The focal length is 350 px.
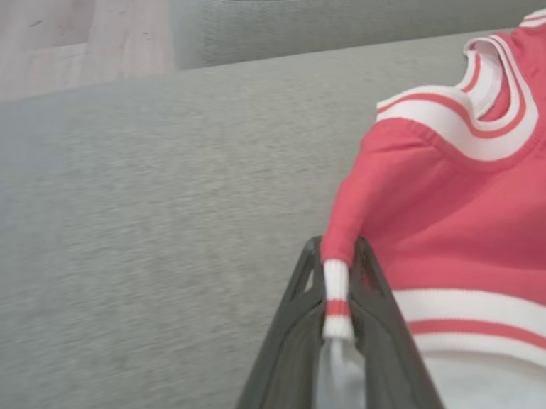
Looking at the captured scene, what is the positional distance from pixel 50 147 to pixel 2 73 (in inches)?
36.81

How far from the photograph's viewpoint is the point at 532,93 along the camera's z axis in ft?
0.537

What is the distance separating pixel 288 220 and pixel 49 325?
0.094m

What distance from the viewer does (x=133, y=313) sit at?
0.434ft

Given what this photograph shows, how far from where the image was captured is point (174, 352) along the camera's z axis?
12.2cm

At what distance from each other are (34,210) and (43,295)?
47 mm

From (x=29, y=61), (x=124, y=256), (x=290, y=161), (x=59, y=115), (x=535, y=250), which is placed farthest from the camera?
(x=29, y=61)

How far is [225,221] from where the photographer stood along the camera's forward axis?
0.152 metres

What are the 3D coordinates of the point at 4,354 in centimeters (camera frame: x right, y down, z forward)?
(-9.1, 5.1, 13.0)

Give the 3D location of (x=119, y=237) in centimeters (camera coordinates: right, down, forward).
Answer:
(-6.2, 1.4, 15.4)

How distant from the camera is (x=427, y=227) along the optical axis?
12.0cm

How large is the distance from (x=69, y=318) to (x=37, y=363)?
0.016 metres

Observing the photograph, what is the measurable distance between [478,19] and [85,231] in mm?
492

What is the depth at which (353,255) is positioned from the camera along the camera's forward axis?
0.091 meters

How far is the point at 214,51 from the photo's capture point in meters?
0.409

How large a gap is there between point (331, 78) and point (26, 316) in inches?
7.54

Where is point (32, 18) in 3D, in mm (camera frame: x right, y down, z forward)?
(-659, -514, 1070)

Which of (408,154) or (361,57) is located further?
(361,57)

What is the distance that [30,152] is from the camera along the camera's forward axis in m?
0.198

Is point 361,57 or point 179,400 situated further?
point 361,57

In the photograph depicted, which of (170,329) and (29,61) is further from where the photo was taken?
(29,61)

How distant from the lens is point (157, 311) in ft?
0.431

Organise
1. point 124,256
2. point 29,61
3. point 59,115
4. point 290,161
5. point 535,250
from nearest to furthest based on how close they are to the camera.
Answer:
point 535,250 < point 124,256 < point 290,161 < point 59,115 < point 29,61
